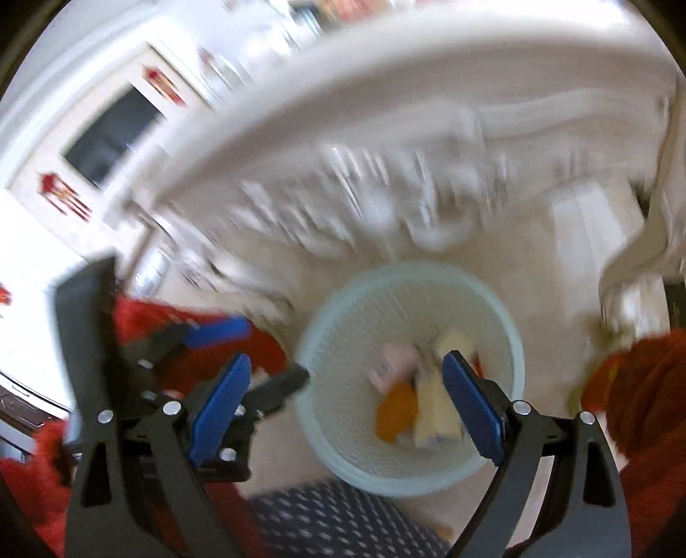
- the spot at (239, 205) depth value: 0.283 meters
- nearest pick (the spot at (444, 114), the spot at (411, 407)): The spot at (444, 114)
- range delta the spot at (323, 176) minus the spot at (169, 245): -0.173 meters
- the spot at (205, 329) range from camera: 0.186 meters
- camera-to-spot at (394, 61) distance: 0.096 meters
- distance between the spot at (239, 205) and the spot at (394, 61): 0.241 meters
